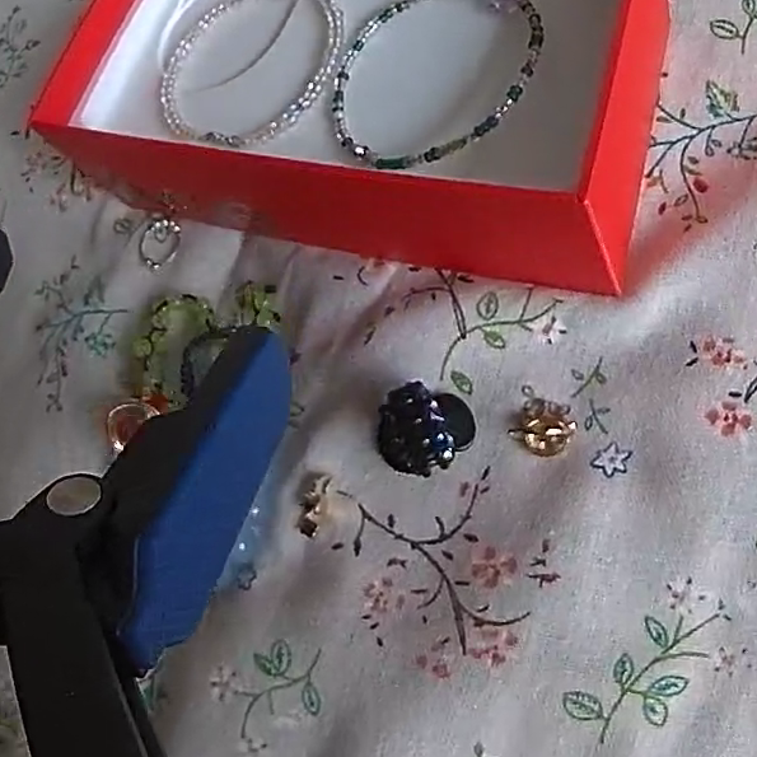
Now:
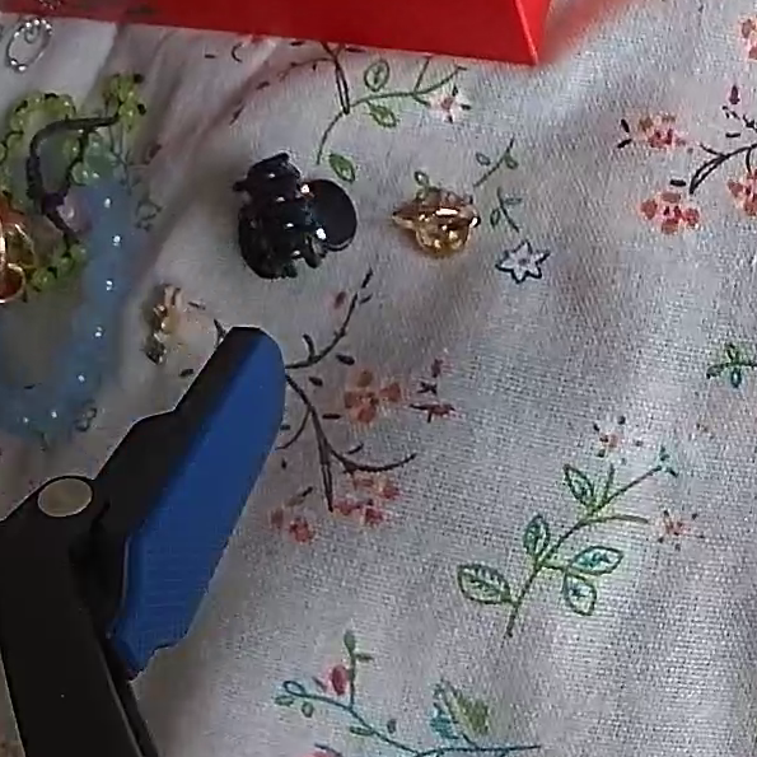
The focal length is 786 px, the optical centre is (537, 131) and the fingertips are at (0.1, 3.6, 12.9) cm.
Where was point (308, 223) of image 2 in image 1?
[441, 439]
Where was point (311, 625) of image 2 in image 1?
[448, 739]
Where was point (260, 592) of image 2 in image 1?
[409, 715]
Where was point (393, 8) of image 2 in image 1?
[501, 251]
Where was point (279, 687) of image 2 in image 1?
out of view
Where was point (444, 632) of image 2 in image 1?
[551, 741]
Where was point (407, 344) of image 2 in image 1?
[521, 526]
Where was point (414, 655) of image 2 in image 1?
out of view
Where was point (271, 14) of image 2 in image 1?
[393, 247]
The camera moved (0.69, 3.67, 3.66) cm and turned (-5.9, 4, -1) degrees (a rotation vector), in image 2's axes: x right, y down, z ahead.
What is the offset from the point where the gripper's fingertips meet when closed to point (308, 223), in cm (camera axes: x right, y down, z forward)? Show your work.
In image 1: (441, 439)
Lens distortion: too large to triangulate
Depth by eye ≈ 14.5 cm
Right of the camera ≈ -4.4 cm
Down from the camera ≈ 1.8 cm
From the fingertips = (right, down, depth) - fingertips = (-4.4, 1.8, 14.5) - (0.1, 3.6, 12.9) = (-4.5, -1.8, 1.6) cm
Would closing now pinch that exact spot? no
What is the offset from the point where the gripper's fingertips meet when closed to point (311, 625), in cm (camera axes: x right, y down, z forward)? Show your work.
In image 1: (448, 739)
Lens distortion: too large to triangulate
Depth by eye ≈ 11.6 cm
Right of the camera ≈ -4.0 cm
Down from the camera ≈ 8.8 cm
From the fingertips = (right, down, depth) - fingertips = (-4.0, 8.8, 11.6) - (0.1, 3.6, 12.9) = (-4.1, 5.2, -1.3) cm
Would closing now pinch that exact spot? no
